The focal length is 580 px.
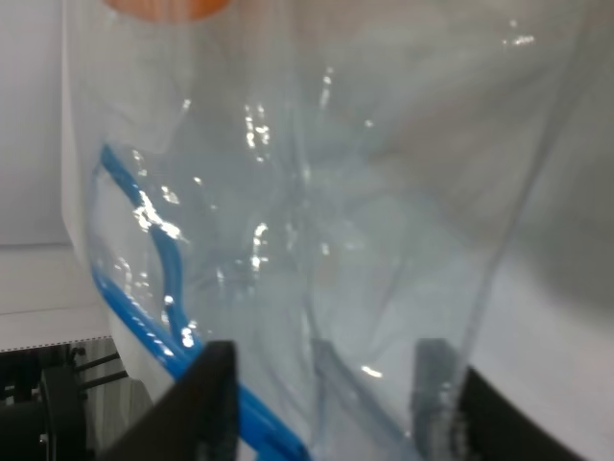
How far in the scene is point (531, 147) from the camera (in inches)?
6.06

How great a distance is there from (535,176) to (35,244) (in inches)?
35.24

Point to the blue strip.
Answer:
[142, 325]

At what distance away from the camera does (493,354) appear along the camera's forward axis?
16.3cm

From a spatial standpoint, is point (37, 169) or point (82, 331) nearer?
point (37, 169)

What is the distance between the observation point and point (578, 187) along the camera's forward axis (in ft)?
0.444

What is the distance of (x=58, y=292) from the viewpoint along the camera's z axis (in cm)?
137.2

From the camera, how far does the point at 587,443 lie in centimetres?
10.1

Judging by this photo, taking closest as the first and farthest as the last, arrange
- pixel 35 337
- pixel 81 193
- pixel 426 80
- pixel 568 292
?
pixel 568 292
pixel 426 80
pixel 81 193
pixel 35 337

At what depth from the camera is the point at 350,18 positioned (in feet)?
0.712

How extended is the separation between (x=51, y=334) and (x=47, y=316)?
0.049 meters

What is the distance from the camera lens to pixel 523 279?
0.152 meters

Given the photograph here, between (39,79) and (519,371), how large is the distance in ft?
2.665

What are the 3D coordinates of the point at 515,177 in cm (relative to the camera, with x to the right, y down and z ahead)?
(5.8, -1.5, 15.9)

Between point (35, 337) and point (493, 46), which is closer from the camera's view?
point (493, 46)

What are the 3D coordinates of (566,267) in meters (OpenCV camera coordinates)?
(0.062, 0.008, 0.139)

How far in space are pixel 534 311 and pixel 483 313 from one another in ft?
0.076

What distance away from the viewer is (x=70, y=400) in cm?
10.0
